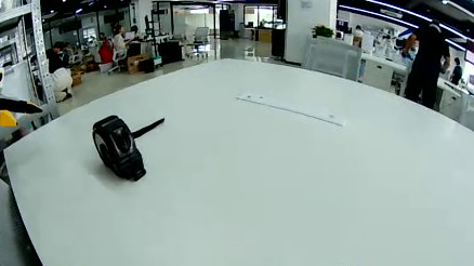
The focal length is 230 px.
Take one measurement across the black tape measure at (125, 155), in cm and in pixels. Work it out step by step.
Real size ≈ 7.6 cm
Opposite edges: (124, 177), (128, 126)
Apparent size = √((128 − 124)² + (177 − 126)²) = 51 px
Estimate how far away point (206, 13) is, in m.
5.114
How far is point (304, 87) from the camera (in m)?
0.721
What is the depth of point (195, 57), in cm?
479.8
